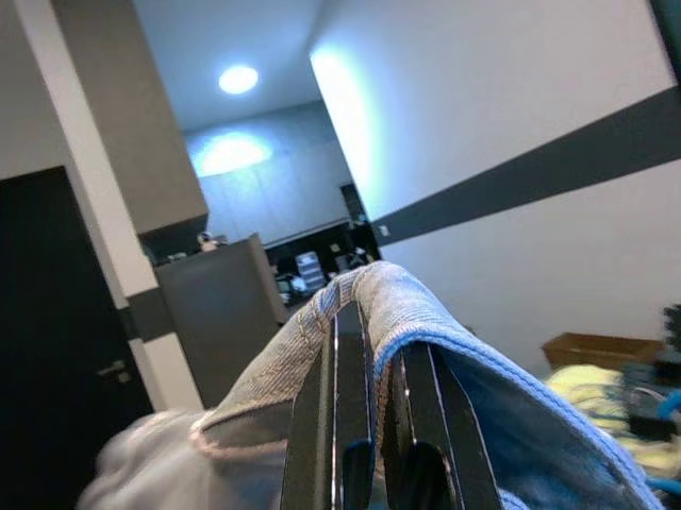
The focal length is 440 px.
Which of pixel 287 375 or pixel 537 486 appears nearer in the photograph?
pixel 537 486

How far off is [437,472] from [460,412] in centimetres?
1.0

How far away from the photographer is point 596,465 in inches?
3.04

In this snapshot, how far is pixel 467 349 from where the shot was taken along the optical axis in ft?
0.267

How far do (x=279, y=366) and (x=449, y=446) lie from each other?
0.064m

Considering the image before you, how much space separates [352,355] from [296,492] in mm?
26

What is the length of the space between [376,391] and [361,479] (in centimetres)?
1.7

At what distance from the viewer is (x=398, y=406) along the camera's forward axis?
7.4 centimetres

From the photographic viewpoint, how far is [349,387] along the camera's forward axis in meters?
0.076

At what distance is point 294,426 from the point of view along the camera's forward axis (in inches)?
2.97

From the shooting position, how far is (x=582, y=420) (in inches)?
3.14

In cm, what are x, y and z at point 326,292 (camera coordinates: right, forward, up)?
(-0.5, 12.8, -1.1)

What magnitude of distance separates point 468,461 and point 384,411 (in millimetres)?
19

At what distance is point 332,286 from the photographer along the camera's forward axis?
12.9 cm

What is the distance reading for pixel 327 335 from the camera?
9.0 cm

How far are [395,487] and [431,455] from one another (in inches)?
0.43

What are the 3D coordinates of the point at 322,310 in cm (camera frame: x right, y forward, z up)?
(-0.6, 12.6, -1.6)

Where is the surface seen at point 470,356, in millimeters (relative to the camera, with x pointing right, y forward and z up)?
(24, 81, -19)

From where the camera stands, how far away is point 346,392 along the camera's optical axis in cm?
7.5

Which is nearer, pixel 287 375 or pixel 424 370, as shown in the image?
pixel 424 370
